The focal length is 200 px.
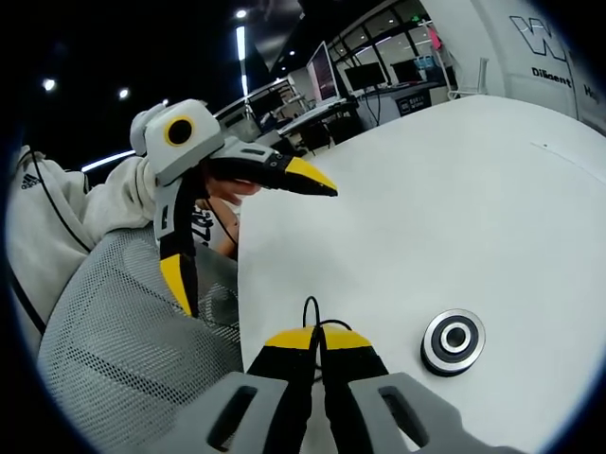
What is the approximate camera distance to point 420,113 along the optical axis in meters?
0.517

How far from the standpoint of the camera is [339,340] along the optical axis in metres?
0.084

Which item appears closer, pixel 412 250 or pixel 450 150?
pixel 412 250

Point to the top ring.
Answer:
[309,307]

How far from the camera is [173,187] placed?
0.500 ft

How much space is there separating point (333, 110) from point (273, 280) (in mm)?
636

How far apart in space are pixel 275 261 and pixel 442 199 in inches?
8.79

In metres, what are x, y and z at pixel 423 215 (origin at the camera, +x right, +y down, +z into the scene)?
(0.123, -0.019, 0.197)

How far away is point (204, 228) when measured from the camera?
65.4 cm

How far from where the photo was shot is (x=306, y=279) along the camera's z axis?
0.206 metres

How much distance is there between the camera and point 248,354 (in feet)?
0.521

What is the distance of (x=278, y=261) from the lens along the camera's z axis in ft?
0.822

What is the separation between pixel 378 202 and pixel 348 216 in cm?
4.3

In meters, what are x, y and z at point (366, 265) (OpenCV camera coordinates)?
(0.052, 0.032, 0.184)

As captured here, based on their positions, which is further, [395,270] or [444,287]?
[395,270]

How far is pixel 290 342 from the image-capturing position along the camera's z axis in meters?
0.081

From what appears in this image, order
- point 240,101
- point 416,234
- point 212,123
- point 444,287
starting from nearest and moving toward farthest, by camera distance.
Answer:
point 444,287 → point 212,123 → point 416,234 → point 240,101

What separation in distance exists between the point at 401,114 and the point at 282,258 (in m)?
2.119
